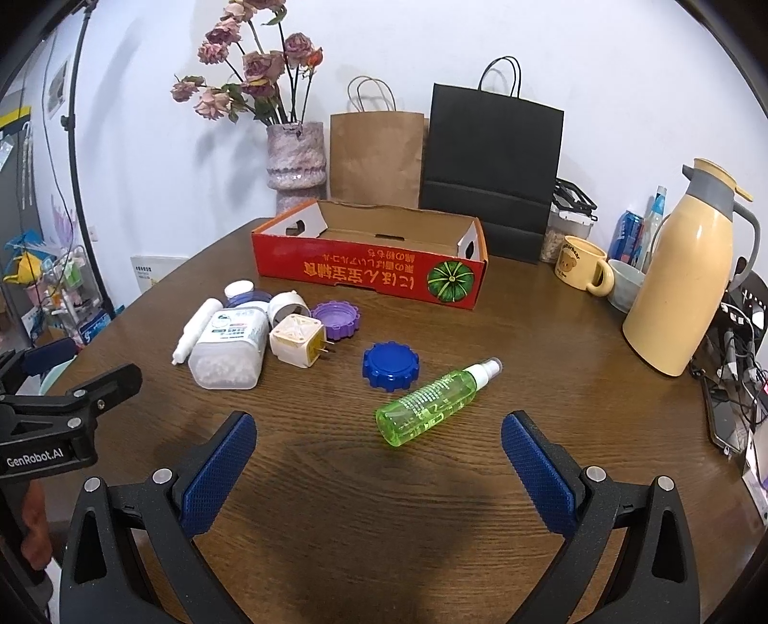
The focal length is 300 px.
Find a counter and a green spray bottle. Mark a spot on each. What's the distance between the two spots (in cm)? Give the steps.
Counter: pixel (365, 519), depth ≈ 16.4 cm
Green spray bottle: pixel (435, 400), depth ≈ 21.3 cm
Offset in the image plane ≈ 8.8 cm
Depth offset = 21.3 - 16.4 = 4.9 cm
Straight-line distance = √(offset in the image plane² + depth offset²) = √(8.8² + 4.9²) = 10.1 cm
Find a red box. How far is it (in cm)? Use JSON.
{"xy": [367, 271], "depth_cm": 37.5}
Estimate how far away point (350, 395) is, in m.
0.25
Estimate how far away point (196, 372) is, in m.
0.23
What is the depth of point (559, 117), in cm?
35.8
